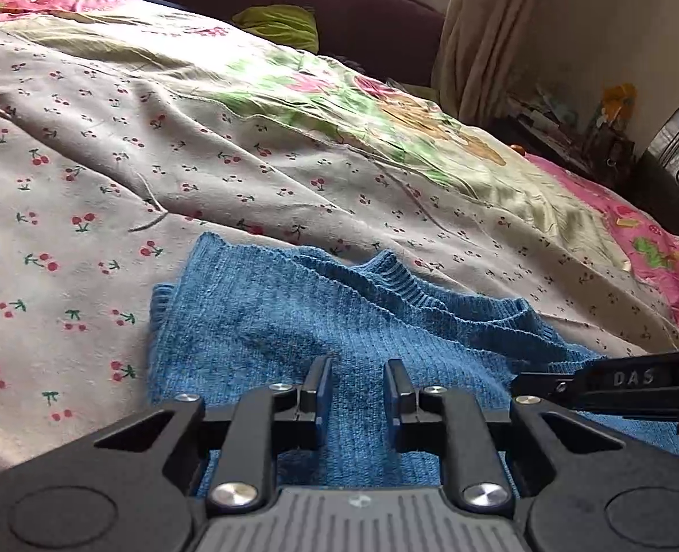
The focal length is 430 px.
Input: How far into the scene is the spot at (x=612, y=201), counting from the camera?
(A) 43 cm (B) 91 cm (C) 195 cm
Output: B
Input: How far into the scene is the spot at (x=330, y=122), counting from the camera?
(A) 84 cm (B) 12 cm (C) 43 cm (D) 22 cm
Output: C
Input: How far into the scene is the spot at (x=612, y=263), counting from the camera?
(A) 110 cm (B) 55 cm
Output: B
Input: How far into the scene is the spot at (x=443, y=355), counting from the camera?
(A) 21 cm (B) 35 cm
Output: A
Input: How far into the scene is the spot at (x=557, y=62), counting from the camera?
(A) 99 cm (B) 34 cm (C) 58 cm (D) 169 cm
Output: D
Input: How far into the scene is the spot at (x=154, y=543), counting from the camera?
(A) 5 cm (B) 3 cm
Output: A
Input: Please report the distance between the lens and the spot at (x=347, y=350).
(A) 28 cm (B) 18 cm
Output: B
